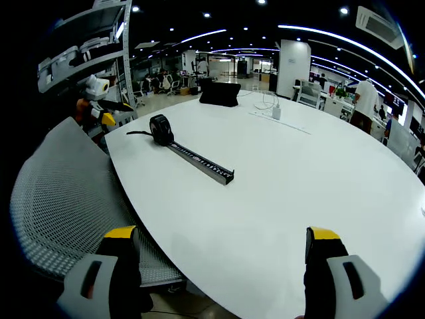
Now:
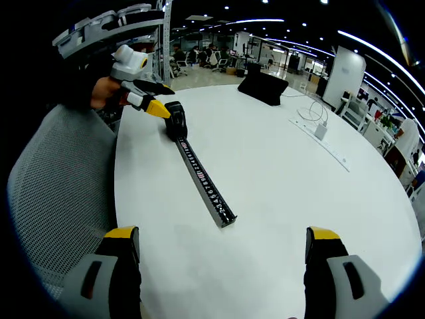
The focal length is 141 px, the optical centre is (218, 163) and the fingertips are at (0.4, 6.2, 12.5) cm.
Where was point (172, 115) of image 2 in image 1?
[160, 124]
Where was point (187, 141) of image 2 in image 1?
[176, 142]
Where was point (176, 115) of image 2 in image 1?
[164, 123]
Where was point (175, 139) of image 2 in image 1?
[166, 143]
